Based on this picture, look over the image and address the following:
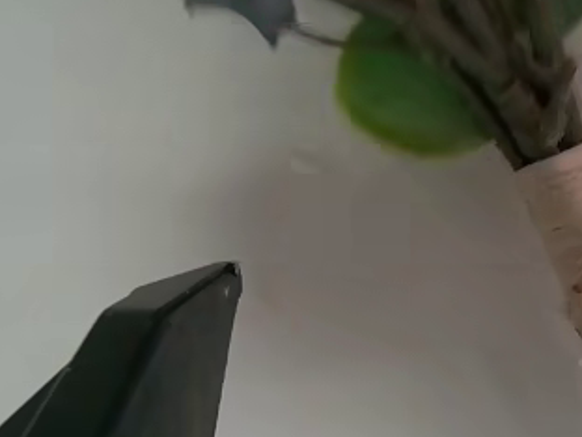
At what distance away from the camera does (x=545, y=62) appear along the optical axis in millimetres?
98

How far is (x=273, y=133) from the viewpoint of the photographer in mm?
129

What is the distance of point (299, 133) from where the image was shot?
0.421ft

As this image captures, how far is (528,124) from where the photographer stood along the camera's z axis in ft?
0.328

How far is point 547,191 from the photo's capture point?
0.108 meters

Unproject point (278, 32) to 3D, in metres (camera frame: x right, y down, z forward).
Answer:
(-0.002, -0.030, 0.121)

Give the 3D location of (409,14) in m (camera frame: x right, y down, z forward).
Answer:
(0.017, -0.029, 0.102)

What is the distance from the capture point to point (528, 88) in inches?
3.91

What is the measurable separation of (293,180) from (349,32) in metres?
0.026

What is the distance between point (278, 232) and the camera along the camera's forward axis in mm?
127

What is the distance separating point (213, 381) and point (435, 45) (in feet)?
0.179

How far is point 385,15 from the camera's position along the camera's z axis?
0.347 feet

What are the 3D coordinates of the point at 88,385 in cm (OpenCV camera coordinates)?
(-1.8, 1.5, 7.1)

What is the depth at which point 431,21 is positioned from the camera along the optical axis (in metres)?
0.101

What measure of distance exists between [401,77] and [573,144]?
0.029 meters
